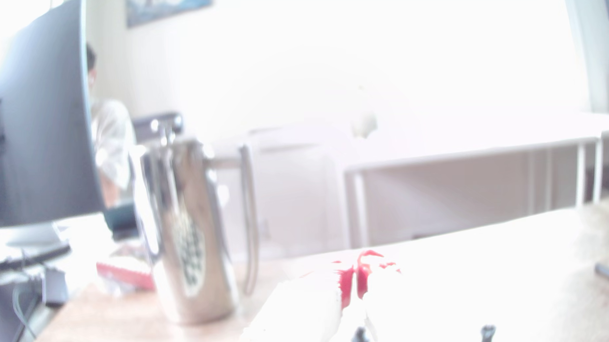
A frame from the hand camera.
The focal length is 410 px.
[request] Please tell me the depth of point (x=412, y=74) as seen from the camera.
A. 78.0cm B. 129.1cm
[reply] B
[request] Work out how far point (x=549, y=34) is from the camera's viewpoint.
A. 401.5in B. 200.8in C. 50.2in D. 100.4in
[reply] C
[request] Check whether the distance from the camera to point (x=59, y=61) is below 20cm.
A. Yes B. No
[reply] B
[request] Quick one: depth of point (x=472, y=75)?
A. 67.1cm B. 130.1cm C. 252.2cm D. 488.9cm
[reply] B
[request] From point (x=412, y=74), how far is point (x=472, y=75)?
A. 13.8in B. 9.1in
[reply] B
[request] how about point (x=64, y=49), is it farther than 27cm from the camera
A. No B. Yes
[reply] B
